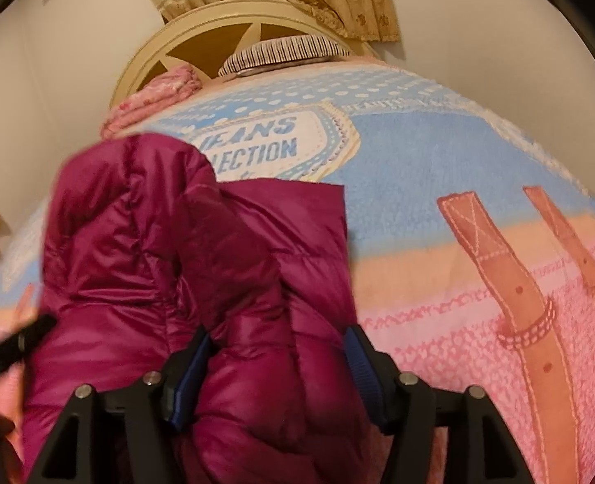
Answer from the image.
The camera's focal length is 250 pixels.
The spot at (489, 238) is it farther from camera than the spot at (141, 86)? no
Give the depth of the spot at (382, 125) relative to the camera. It's roughly 11.0 inches from the lens.
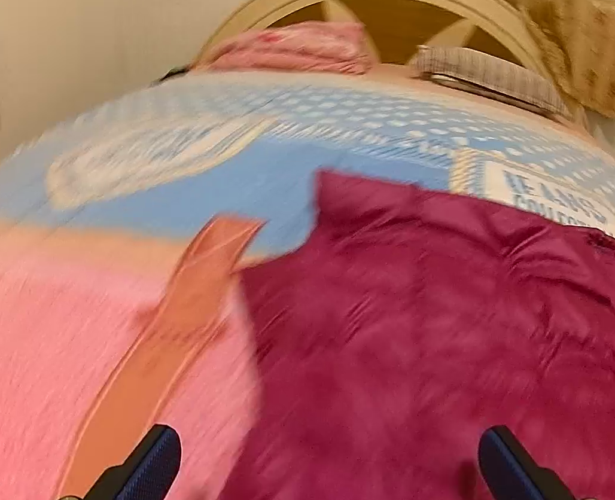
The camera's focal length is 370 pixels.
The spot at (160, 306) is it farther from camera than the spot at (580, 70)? no
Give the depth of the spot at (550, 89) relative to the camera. It's roughly 41.9 inches from the lens.
